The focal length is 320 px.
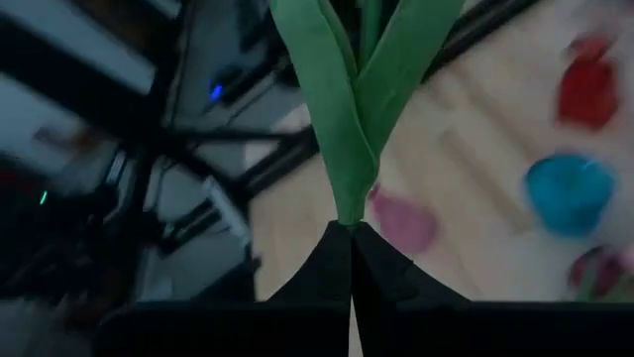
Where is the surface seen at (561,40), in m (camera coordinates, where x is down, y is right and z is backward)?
(-0.207, 0.356, -0.469)

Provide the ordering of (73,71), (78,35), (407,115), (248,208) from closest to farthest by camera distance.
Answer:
(73,71), (407,115), (248,208), (78,35)

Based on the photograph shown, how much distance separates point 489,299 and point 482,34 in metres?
0.45

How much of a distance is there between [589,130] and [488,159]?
115mm

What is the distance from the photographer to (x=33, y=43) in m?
0.42

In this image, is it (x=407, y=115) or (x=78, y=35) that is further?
(x=78, y=35)

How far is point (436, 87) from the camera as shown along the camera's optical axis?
0.56 m

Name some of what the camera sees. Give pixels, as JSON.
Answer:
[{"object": "green-leaved tulip stem", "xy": [349, 90]}]

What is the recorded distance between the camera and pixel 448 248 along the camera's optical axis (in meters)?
0.41

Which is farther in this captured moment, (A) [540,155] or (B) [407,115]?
(B) [407,115]

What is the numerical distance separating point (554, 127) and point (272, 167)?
19.69 inches

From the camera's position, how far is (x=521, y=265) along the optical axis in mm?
359

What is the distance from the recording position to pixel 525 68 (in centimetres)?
48.0

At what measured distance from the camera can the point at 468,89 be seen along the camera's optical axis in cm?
52.1

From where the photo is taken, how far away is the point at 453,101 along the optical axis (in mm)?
527

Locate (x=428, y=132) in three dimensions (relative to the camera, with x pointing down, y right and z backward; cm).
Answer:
(-7.8, 17.7, -52.5)

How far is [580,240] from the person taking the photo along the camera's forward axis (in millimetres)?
339

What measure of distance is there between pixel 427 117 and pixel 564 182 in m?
0.27
